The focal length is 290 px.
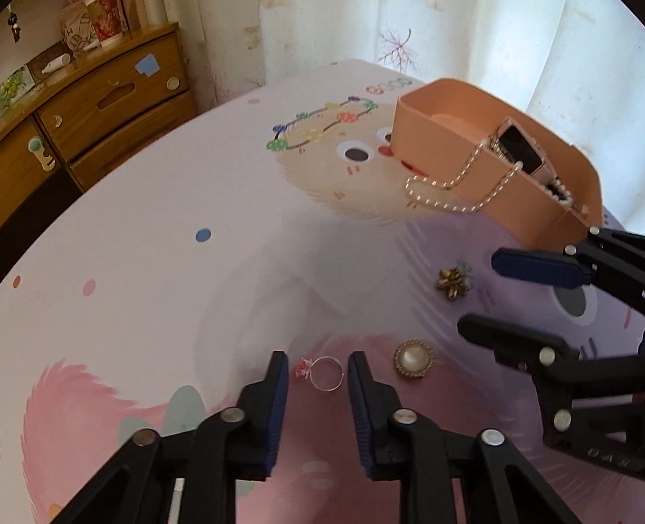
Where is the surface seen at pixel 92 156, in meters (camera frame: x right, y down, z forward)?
(-0.491, -0.245, 0.459)

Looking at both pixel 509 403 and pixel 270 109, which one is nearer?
pixel 509 403

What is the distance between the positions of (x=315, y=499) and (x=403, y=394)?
6.4 centimetres

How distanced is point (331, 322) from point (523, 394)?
117 millimetres

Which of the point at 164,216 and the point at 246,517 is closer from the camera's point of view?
the point at 246,517

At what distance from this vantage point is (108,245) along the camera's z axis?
16.7 cm

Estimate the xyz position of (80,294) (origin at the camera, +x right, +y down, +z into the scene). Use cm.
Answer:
(-16.3, 1.8, 14.6)

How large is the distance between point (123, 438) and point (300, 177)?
0.197 meters

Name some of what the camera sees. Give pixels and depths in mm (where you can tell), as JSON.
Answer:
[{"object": "pearl brooch", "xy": [413, 360], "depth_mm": 133}, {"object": "thin ring", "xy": [327, 372]}]

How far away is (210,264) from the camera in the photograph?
0.524 ft

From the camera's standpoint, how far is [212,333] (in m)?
0.138

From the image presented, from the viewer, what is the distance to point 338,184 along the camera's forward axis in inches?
7.75

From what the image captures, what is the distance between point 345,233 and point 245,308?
0.237 feet

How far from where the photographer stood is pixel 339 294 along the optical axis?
0.499 feet

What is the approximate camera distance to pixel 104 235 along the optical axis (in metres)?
0.172

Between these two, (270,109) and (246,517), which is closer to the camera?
(246,517)

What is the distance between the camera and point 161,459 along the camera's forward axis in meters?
0.056

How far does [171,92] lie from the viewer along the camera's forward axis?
519mm
